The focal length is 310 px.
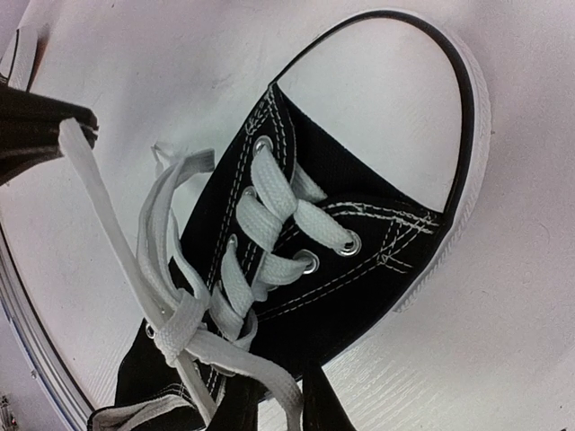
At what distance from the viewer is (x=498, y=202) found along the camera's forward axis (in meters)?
0.10

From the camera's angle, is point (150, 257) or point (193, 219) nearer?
point (150, 257)

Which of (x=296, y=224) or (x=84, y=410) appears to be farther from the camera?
(x=84, y=410)

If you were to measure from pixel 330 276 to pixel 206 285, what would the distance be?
47mm

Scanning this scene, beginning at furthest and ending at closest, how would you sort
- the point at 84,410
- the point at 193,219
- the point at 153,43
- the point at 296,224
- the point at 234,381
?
the point at 84,410 > the point at 153,43 > the point at 193,219 > the point at 296,224 > the point at 234,381

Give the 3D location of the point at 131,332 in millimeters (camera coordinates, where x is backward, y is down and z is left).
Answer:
(-190, 82, 105)

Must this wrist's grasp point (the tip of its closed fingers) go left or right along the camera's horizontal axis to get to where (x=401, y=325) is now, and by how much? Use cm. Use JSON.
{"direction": "right", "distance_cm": 4.8}

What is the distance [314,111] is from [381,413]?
13.6 cm

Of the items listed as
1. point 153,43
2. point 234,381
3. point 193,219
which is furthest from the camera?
point 153,43

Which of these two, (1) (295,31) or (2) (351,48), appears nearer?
(2) (351,48)

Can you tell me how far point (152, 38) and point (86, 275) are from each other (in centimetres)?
18.3

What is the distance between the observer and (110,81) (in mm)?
189

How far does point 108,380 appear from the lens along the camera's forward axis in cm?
21.4

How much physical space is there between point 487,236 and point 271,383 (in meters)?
0.10

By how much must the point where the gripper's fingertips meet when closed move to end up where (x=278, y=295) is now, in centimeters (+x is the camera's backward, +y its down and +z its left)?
(-1.6, -2.2, 0.3)

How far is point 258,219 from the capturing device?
9.1cm

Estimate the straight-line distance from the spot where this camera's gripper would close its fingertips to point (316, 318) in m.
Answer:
0.02

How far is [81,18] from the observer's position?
215mm

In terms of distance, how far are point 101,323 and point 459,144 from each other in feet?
0.83

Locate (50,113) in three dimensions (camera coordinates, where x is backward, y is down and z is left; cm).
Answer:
(-8.2, -3.5, 7.9)

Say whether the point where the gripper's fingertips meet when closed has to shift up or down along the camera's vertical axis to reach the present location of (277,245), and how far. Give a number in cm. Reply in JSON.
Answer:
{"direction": "up", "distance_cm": 4.2}

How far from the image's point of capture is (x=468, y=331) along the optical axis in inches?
4.19

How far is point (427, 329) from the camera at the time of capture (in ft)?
0.37

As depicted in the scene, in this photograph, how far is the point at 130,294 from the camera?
0.611 ft

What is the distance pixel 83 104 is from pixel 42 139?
0.16 m

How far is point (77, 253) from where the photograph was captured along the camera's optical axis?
0.703 feet

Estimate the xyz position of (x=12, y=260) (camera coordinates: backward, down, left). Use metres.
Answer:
(-0.298, 0.059, 0.354)
